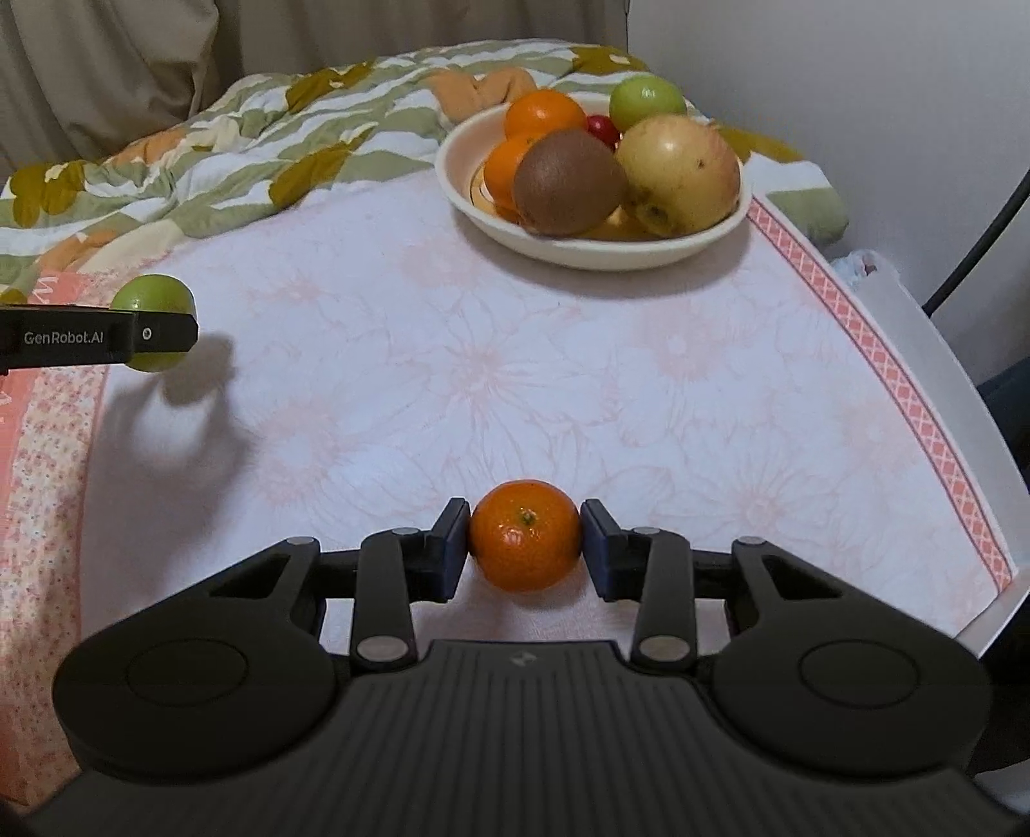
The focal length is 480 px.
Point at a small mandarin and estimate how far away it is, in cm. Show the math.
Position in the image: (525, 541)
Endpoints: (525, 479), (525, 592)
Apparent size = 592 - 479 = 113 px
True size ≈ 3.2 cm
Distance from the camera = focal length × true size / apparent size = 480 × 3.2 / 113 = 13.6 cm
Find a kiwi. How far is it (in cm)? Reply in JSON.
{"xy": [567, 184], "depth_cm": 21.2}
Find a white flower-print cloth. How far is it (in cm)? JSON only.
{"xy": [515, 361], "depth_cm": 23.0}
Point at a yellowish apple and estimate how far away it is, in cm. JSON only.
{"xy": [680, 174], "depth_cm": 21.5}
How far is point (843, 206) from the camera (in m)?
0.49
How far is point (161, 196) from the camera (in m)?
0.68
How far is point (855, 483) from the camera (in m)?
0.19
